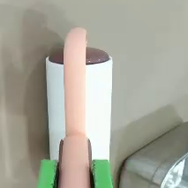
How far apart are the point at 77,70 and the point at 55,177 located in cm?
6.1

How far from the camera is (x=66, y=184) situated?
0.135 meters

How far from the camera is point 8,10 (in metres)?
0.188

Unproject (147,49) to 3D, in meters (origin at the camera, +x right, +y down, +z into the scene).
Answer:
(0.055, -0.045, 0.321)

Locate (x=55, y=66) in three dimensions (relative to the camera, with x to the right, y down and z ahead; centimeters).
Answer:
(-2.3, -1.7, 19.7)

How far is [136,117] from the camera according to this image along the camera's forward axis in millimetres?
333

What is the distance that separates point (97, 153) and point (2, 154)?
6.5cm

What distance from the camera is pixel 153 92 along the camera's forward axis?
34.9 centimetres

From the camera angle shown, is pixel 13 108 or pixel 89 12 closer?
pixel 13 108

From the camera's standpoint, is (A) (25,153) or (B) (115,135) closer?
(A) (25,153)

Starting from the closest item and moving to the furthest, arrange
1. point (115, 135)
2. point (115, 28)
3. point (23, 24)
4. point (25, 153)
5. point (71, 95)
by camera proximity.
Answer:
point (71, 95) → point (23, 24) → point (25, 153) → point (115, 28) → point (115, 135)

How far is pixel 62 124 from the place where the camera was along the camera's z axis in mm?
205

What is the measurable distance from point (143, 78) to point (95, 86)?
0.443ft

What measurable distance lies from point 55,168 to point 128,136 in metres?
0.190

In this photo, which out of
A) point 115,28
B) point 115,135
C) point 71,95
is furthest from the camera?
point 115,135

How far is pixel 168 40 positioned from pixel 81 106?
210mm

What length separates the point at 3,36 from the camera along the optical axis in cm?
18.9

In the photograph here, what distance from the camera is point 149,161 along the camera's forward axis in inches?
12.65

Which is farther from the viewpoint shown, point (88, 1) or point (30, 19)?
point (88, 1)

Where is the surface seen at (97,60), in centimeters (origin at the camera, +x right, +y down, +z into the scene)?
(0.2, -2.1, 20.3)

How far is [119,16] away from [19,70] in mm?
112

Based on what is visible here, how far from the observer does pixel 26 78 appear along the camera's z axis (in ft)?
0.692

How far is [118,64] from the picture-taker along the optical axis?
11.38 inches
